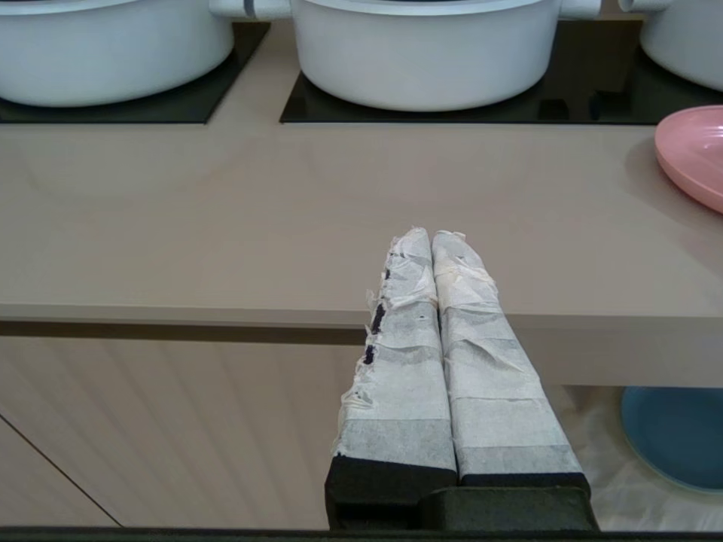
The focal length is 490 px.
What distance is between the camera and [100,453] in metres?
0.43

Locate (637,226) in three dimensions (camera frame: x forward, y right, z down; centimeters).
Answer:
(36.5, 21.5, -3.4)

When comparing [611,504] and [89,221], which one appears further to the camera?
[611,504]

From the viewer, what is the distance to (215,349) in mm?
334

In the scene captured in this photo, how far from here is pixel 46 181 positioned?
437 mm

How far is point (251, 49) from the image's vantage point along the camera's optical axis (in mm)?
637

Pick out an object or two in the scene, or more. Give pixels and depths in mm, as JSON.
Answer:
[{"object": "blue plate", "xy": [694, 436], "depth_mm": 636}]

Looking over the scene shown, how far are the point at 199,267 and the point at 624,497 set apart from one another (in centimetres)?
61.0

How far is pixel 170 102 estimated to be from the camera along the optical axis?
1.767 feet

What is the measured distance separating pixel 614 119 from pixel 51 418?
1.901 ft

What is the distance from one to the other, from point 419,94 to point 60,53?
35.7 centimetres

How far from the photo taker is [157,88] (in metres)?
0.55

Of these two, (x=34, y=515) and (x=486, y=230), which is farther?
(x=34, y=515)

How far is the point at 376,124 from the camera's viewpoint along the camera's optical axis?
0.49 m

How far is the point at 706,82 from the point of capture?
0.52 metres

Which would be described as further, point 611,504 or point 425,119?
point 611,504

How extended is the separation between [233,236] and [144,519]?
358mm

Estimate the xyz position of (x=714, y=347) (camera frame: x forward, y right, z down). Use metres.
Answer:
(0.317, 0.243, 0.053)
